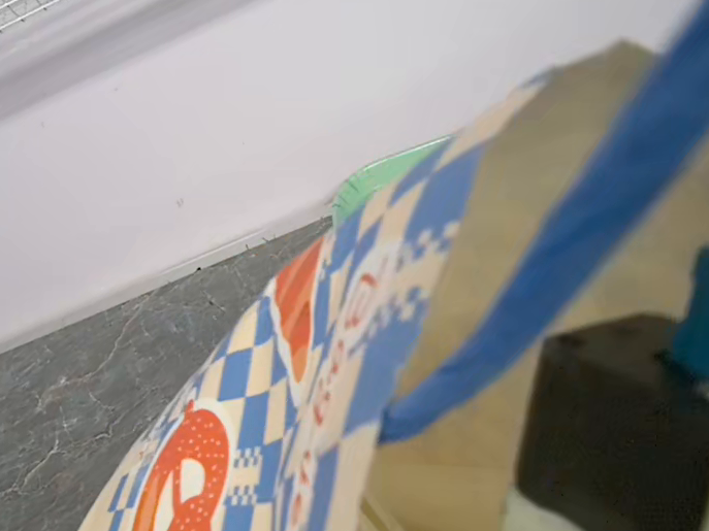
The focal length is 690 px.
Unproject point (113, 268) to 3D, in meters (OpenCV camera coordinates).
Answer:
(-0.219, 0.004, 0.603)

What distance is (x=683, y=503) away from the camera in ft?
0.312

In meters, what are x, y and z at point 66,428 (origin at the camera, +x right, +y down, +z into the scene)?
(-0.227, 0.120, 0.510)

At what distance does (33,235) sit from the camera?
0.567m

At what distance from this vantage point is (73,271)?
0.595 metres

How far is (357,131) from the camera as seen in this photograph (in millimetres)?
587

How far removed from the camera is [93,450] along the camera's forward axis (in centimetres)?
49.0

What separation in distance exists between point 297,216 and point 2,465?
0.308 metres

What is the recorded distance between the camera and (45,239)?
1.874 ft

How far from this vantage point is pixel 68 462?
488 mm

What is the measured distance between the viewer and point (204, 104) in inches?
21.35

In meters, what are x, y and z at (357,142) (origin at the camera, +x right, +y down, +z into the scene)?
(-0.003, -0.091, 0.594)

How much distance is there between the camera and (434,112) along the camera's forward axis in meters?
0.594
